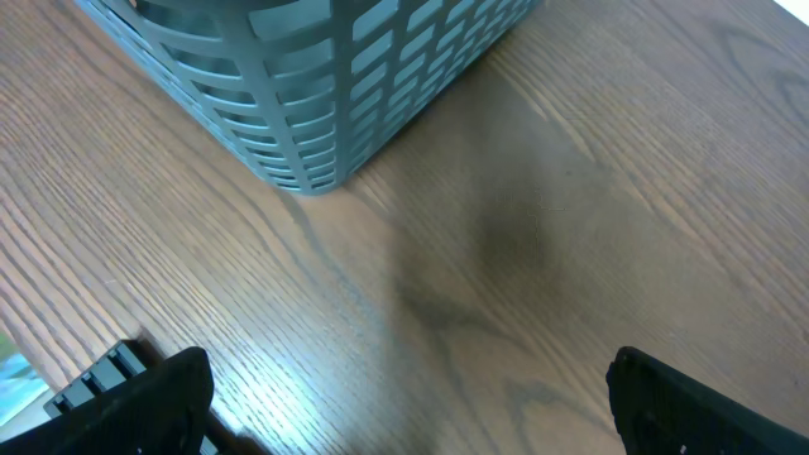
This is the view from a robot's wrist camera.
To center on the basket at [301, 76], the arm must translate left.
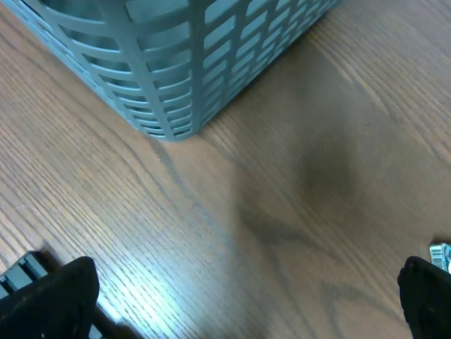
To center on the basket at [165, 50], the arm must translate left.
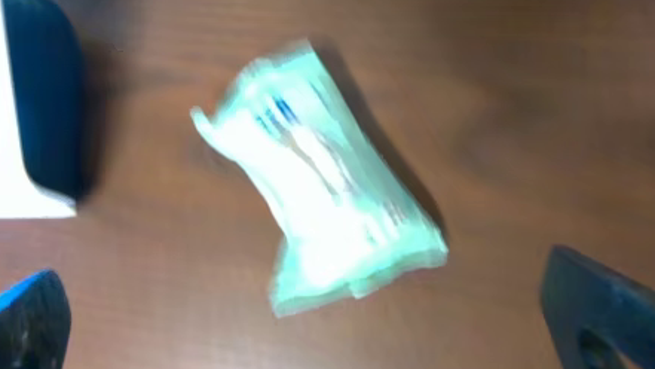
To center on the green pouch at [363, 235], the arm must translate right.
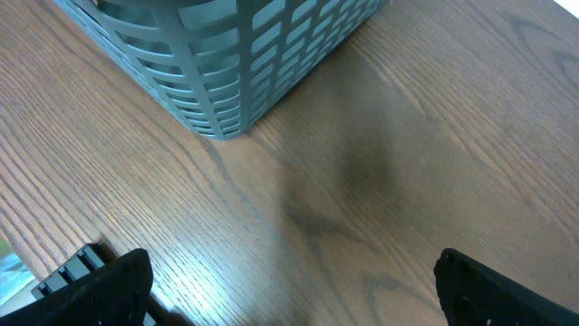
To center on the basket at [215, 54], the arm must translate left.
